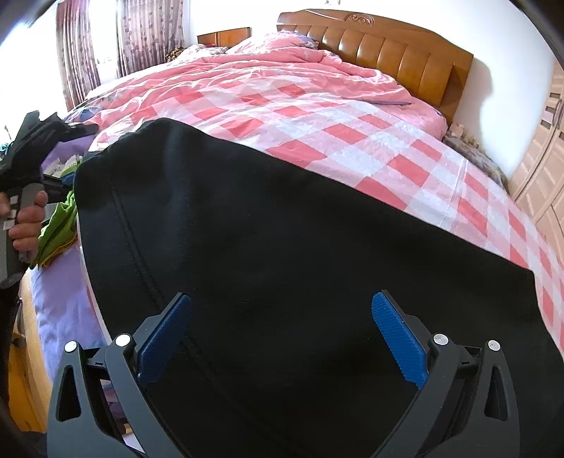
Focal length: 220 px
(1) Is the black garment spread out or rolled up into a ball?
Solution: It is spread out.
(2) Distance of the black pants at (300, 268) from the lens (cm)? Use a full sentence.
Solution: The black pants at (300, 268) has a depth from the camera of 14.8 cm.
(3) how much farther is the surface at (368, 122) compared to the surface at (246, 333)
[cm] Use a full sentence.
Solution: Seen from the camera, the surface at (368, 122) lies further off than the surface at (246, 333) by about 22.4 cm.
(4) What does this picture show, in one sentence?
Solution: A gripper camera looks over a dark garment spread on a bed with pink and white checked bedding, while another hand-held gripper is at the left.
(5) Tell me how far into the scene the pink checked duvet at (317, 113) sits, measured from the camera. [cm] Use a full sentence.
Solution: From where the picture was taken, the pink checked duvet at (317, 113) is about 35.1 cm away.
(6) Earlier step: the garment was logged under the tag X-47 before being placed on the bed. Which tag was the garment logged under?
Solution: It was logged under the tag X-47.
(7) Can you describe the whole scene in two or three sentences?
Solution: A bed with pink and white checked bedding and a padded brown headboard fills much of a bedroom, with a large black garment laid across the near side. Black gripper jaws with blue pads reach in from the bottom, and a hand holds another black device at the left edge. Patterned curtains hang in the background.
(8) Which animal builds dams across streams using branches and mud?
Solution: The beaver builds dams from branches and mud.
